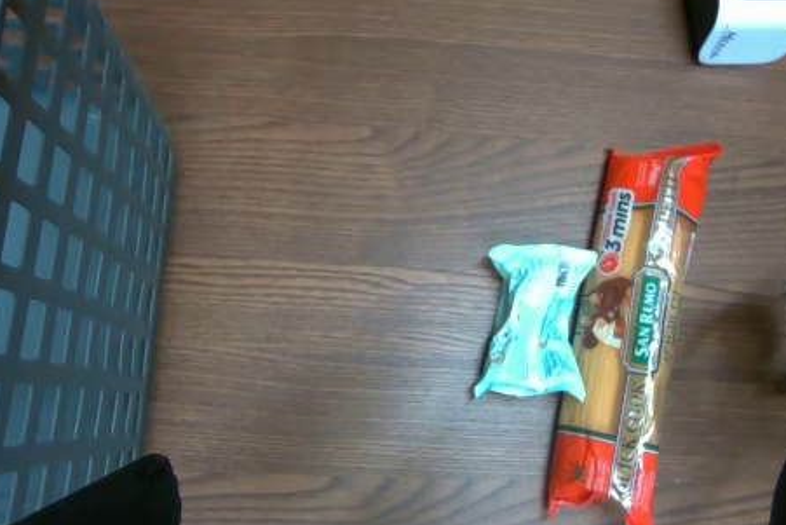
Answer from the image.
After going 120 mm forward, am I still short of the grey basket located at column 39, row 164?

Yes

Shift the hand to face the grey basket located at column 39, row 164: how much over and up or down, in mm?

left by 194; up by 11

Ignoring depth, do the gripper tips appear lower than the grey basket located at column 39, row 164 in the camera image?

Yes

